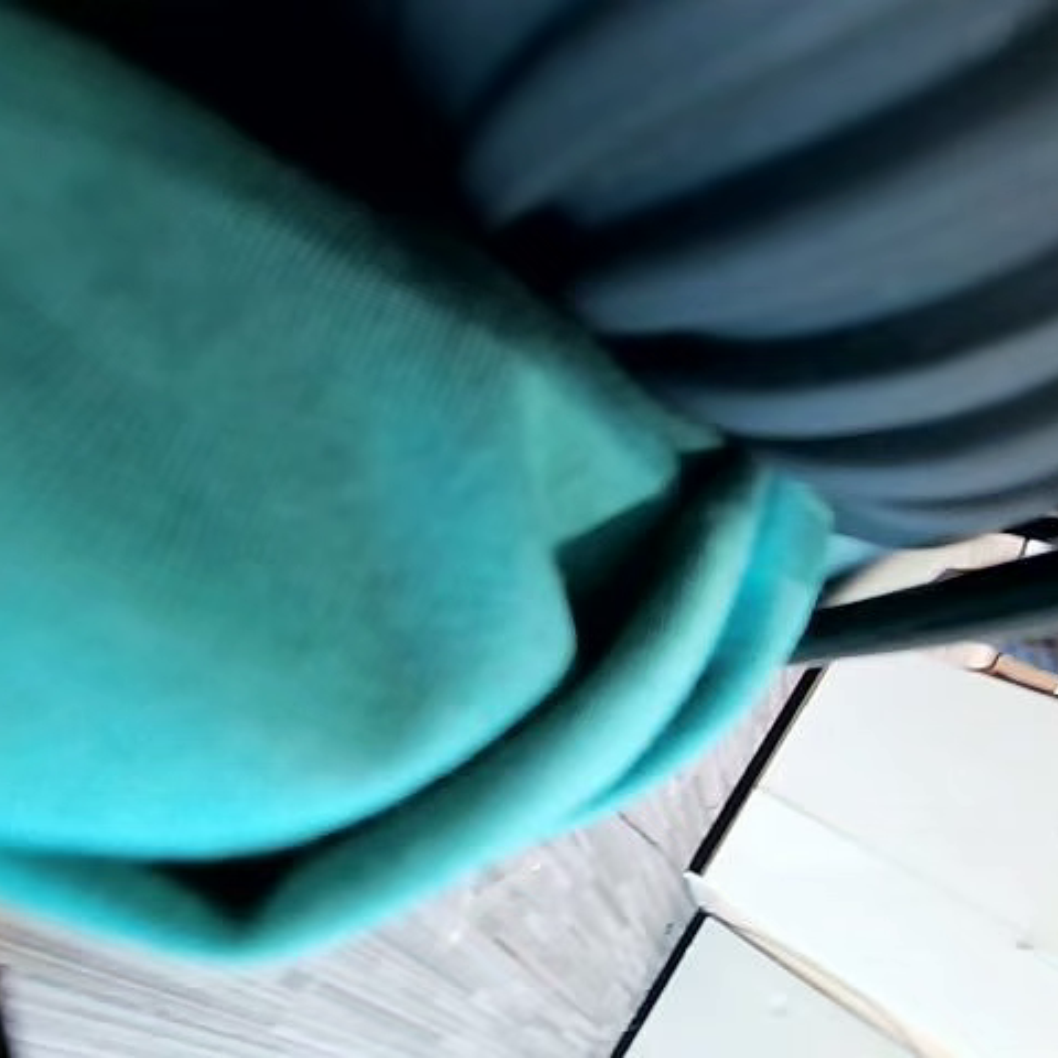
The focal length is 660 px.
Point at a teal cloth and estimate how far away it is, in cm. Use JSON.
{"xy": [192, 519], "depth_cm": 6.1}
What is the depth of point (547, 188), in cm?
6.1
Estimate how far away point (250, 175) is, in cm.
5.8
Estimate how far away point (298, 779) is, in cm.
7.1
